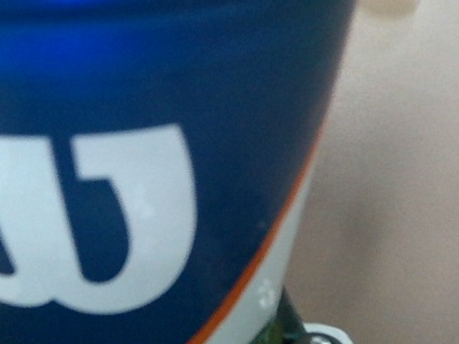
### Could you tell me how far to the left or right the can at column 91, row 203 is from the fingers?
left by 0.5cm

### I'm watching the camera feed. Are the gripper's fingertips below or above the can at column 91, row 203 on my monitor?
below

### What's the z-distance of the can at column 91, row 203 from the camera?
approx. 8.4cm

